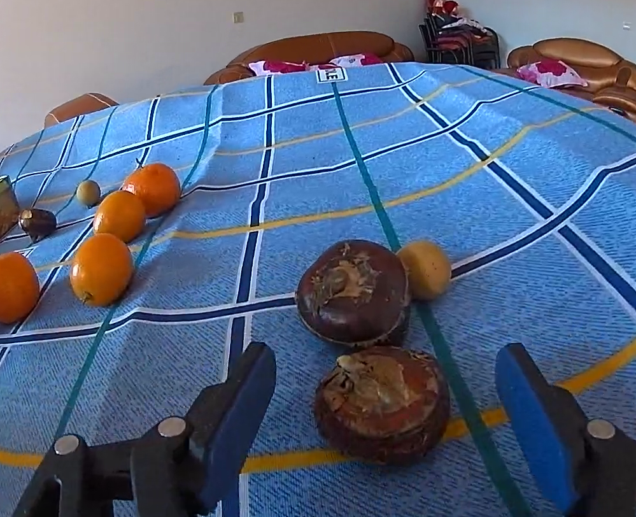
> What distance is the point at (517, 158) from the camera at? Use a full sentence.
Relative to the camera, the point at (517, 158) sits at a depth of 21 cm.
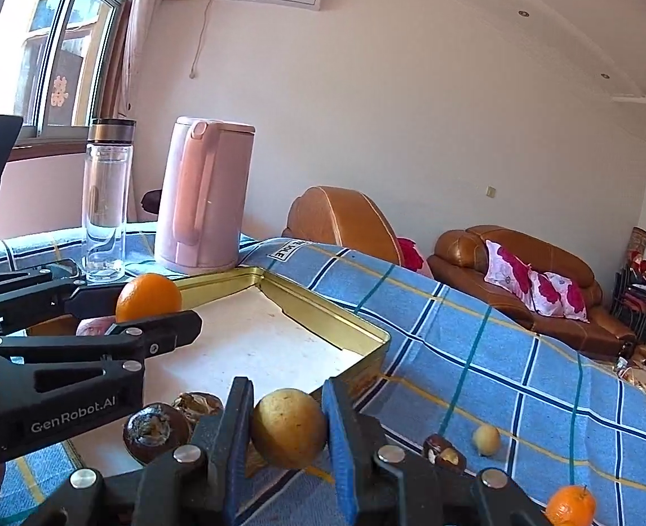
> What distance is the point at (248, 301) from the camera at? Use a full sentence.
Relative to the camera, the point at (248, 301) sits at a depth of 41 cm.
